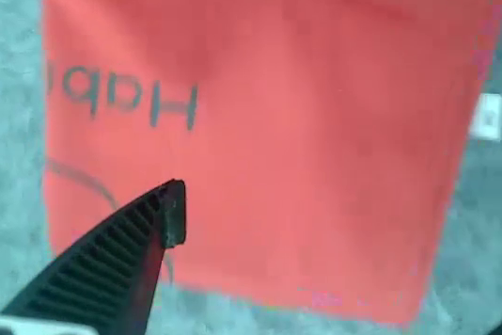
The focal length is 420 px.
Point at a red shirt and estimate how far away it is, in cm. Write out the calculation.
Pixel: (282, 40)
Opposite edges: (46, 111), (473, 111)
Size in pixels = 473 − 46 = 427 px
True size ≈ 16.8 cm
Distance = focal length × true size ÷ size in pixels = 420 × 16.8 ÷ 427 = 16.5 cm
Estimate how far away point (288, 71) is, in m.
0.161
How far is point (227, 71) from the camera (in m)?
0.164
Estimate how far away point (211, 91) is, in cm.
16.7
